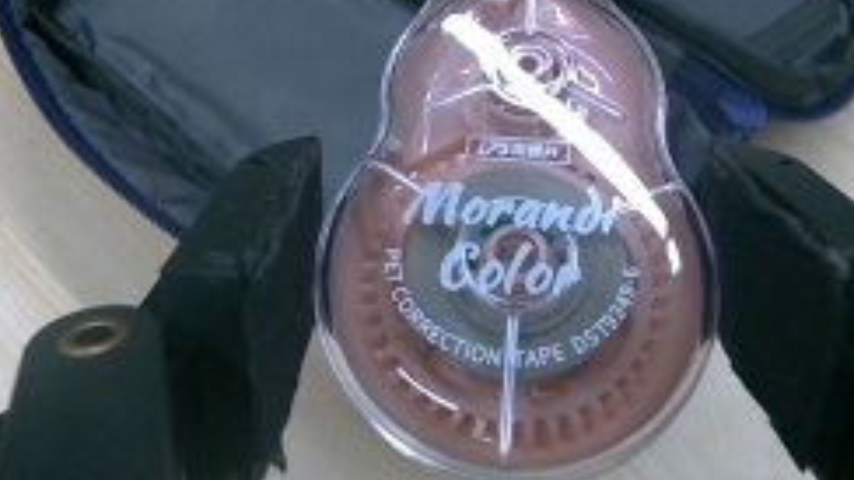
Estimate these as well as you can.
<question>Would the pink correction tape dispenser go between two walls 3 centimetres apart?</question>
<answer>No</answer>
<question>Determine the length of the pink correction tape dispenser.</question>
<answer>6.1 centimetres</answer>
<question>Depth reading at the pink correction tape dispenser?</question>
<answer>8.5 centimetres</answer>
